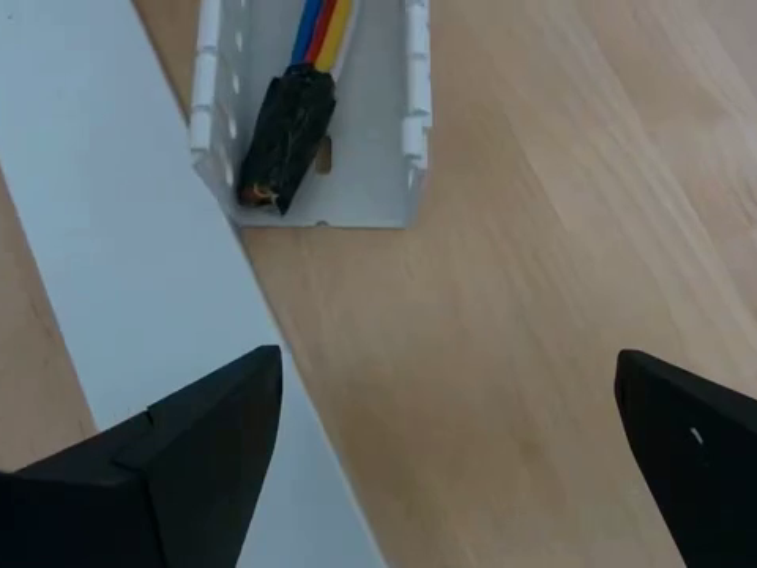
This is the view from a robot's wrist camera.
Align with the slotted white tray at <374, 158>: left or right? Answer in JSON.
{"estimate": "left"}
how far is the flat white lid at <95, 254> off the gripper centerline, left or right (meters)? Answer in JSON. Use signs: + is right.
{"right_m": -0.105}
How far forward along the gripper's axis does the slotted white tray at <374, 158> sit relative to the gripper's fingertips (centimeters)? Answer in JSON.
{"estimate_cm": 8.4}
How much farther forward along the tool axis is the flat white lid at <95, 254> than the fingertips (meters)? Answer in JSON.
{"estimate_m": 0.056}
